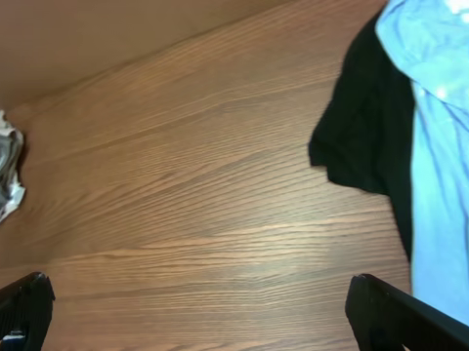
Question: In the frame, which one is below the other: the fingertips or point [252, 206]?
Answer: The fingertips.

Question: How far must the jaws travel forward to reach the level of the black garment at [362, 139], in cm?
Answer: 35.7 cm.

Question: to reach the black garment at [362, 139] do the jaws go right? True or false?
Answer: True.

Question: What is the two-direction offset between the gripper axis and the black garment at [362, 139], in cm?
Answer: 22.8 cm to the right; 7.0 cm down.

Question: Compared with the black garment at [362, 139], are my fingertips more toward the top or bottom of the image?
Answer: Bottom.

